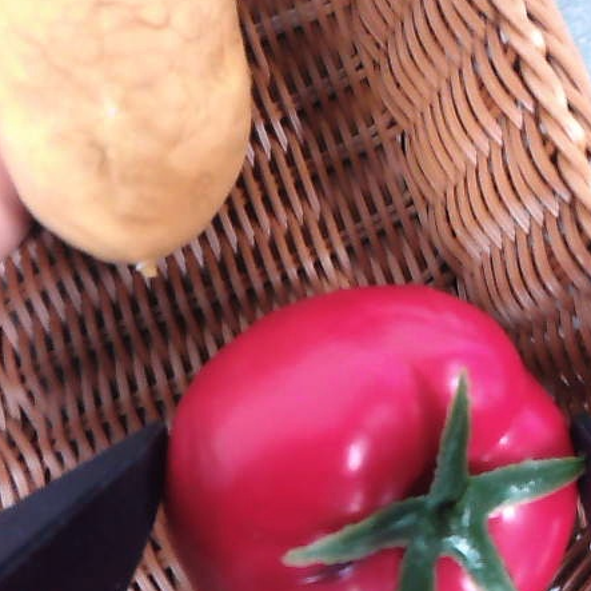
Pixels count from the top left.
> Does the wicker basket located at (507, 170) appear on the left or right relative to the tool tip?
right
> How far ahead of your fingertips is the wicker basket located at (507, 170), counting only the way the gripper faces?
1.5 inches
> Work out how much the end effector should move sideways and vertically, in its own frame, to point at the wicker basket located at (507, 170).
1.2 inches to the right and 1.9 inches up
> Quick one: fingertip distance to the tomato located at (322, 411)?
0.9 inches
